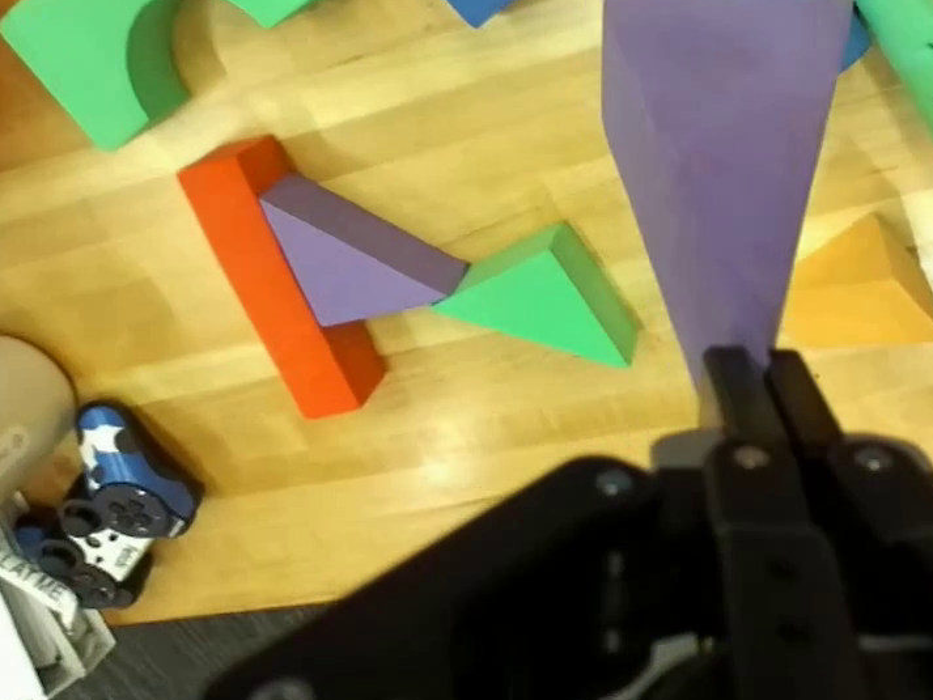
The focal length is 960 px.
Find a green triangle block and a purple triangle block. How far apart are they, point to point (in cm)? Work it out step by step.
Green triangle block: pixel (537, 295), depth ≈ 45.7 cm
Purple triangle block: pixel (368, 272), depth ≈ 46.9 cm
Difference across the image ≈ 8.4 cm
Depth difference = 46.9 - 45.7 = 1.2 cm
Straight-line distance = sqrt(difference across the image^2 + depth difference^2) = sqrt(8.4^2 + 1.2^2) = 8.5 cm
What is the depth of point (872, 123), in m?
0.428
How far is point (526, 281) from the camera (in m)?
0.455
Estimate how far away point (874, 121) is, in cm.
42.8
